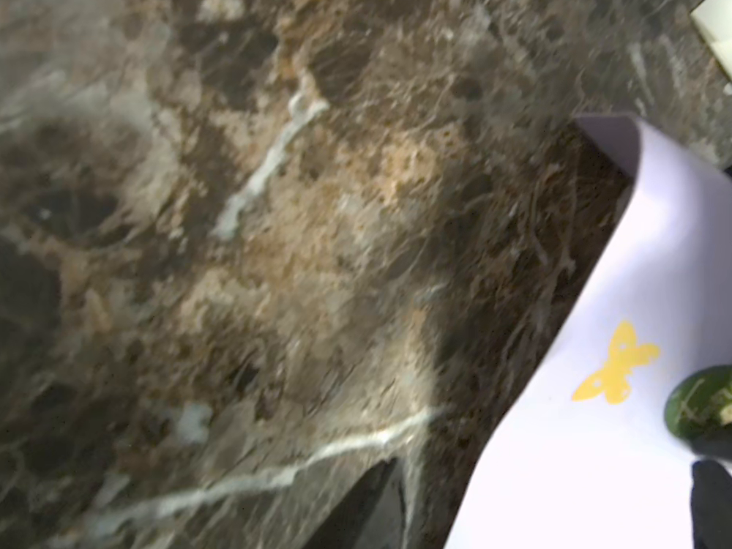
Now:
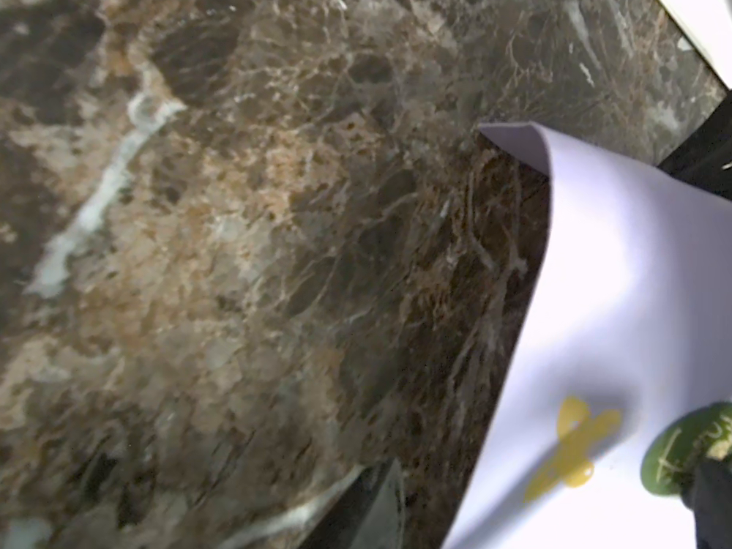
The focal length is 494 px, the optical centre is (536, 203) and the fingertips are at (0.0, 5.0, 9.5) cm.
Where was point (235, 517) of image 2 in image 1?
[334, 429]
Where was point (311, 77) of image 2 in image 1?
[421, 92]
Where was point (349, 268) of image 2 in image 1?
[435, 248]
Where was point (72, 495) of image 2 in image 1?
[227, 389]
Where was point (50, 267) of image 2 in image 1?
[227, 218]
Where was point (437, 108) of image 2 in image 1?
[515, 126]
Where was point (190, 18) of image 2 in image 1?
[338, 37]
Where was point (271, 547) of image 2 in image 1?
[358, 457]
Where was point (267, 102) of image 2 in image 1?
[386, 109]
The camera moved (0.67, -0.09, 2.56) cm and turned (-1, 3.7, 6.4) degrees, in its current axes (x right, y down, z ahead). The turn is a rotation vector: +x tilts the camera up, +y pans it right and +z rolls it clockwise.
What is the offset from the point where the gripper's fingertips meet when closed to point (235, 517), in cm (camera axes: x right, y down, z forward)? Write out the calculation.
In image 1: (334, 429)
Lens distortion: small
Corrected for the turn = (334, 429) rotated by (1, -3.7, -6.4) degrees = (325, 448)
Disparity in x = 325 - 235 = 90 px
Pixels from centre = 325 - 536 = -211 px
Depth = (focal length * move right - pixels from centre * move ahead) / disparity = (494 * 0.67 - (-211) * 2.56) / 90 = (330.98 - (-540.16)) / 90 = 871.14 / 90 = 9.7 cm
Right of the camera: about -5.9 cm
Down from the camera: about 5.8 cm
From the fingertips = (right, down, depth) - fingertips = (-5.9, 5.8, 9.7) - (0.0, 5.0, 9.5) = (-5.9, 0.8, 0.2) cm
Between the fingers? no
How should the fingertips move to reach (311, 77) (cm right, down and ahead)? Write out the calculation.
In image 1: (421, 92)
Lens distortion: small
Corrected for the turn = (421, 92) rotated by (1, -3.7, -6.4) degrees = (374, 96)
Disparity in x = 374 - 311 = 63 px
Pixels from centre = 374 - 536 = -162 px
Depth = (focal length * move right - pixels from centre * move ahead) / disparity = (494 * 0.67 - (-162) * 2.56) / 63 = (330.98 - (-414.72)) / 63 = 745.7 / 63 = 11.8 cm
Right of the camera: about -5.4 cm
Down from the camera: about -2.8 cm
From the fingertips = (right, down, depth) - fingertips = (-5.4, -2.8, 11.8) - (0.0, 5.0, 9.5) = (-5.4, -7.8, 2.3) cm
Between the fingers? no
